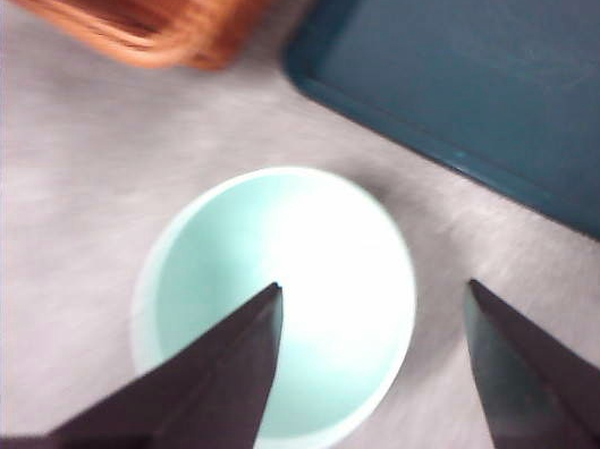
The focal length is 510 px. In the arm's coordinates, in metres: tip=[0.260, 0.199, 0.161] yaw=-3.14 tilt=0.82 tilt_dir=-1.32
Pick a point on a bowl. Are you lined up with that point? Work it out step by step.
Bowl: pixel (328, 290)
Where the gripper would land, going straight down: (440, 350)
Offset right in the image ≈ -0.057 m
Offset up in the image ≈ 0.029 m
Image right, in the arm's axes = (cos(yaw), sin(yaw)) = (cos(-3.14), sin(-3.14)) = (-1.000, -0.002)
Image up, in the arm's axes = (-sin(yaw), cos(yaw)) = (0.002, -1.000)
Move = offset right × image right + offset up × image up = -0.057 × (-1.000, -0.002) + 0.029 × (0.002, -1.000) = (0.057, -0.029) m
Goal = tip + move = (0.260, 0.199) + (0.057, -0.029) = (0.317, 0.170) m
Distance to move = √(0.057² + (-0.029)²) = 0.064 m
Lined up (within 0.02 m)? 0.064 ≥ 0.02, so no
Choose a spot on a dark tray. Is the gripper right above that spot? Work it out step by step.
Dark tray: pixel (532, 75)
Where the gripper would land, going straight down: (440, 350)
Offset right in the image ≈ 0.056 m
Offset up in the image ≈ 0.141 m
Image right, in the arm's axes = (cos(yaw), sin(yaw)) = (cos(-3.14), sin(-3.14)) = (-1.000, -0.002)
Image up, in the arm's axes = (-sin(yaw), cos(yaw)) = (0.002, -1.000)
Move = offset right × image right + offset up × image up = 0.056 × (-1.000, -0.002) + 0.141 × (0.002, -1.000) = (-0.056, -0.141) m
Goal = tip + move = (0.260, 0.199) + (-0.056, -0.141) = (0.204, 0.058) m
Distance to move = √((-0.056)² + (-0.141)²) = 0.152 m
Lined up (within 0.02 m)? 0.152 ≥ 0.02, so no
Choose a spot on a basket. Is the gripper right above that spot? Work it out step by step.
Basket: pixel (169, 7)
Where the gripper would land, going straight down: (440, 350)
Offset right in the image ≈ -0.165 m
Offset up in the image ≈ 0.211 m
Image right, in the arm's axes = (cos(yaw), sin(yaw)) = (cos(-3.14), sin(-3.14)) = (-1.000, -0.002)
Image up, in the arm's axes = (-sin(yaw), cos(yaw)) = (0.002, -1.000)
Move = offset right × image right + offset up × image up = -0.165 × (-1.000, -0.002) + 0.211 × (0.002, -1.000) = (0.165, -0.211) m
Goal = tip + move = (0.260, 0.199) + (0.165, -0.211) = (0.425, -0.012) m
Distance to move = √(0.165² + (-0.211)²) = 0.268 m
Lined up (within 0.02 m)? 0.268 ≥ 0.02, so no
